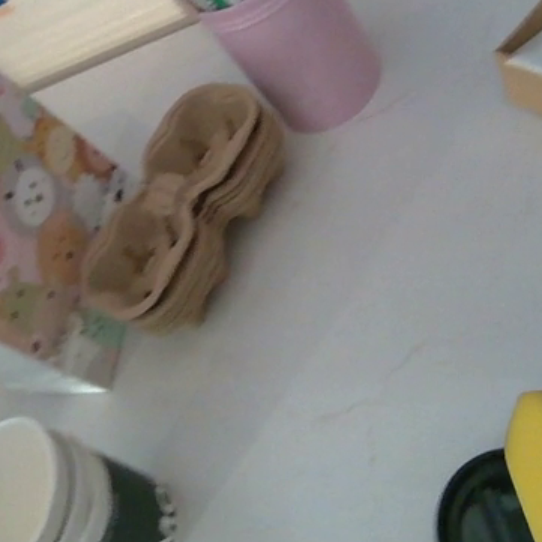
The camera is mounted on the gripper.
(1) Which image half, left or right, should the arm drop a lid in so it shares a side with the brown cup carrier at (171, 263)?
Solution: Left.
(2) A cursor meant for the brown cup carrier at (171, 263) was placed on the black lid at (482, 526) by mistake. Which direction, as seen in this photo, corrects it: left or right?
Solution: Left.
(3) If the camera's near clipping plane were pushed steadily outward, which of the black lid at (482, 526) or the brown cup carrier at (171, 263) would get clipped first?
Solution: The black lid.
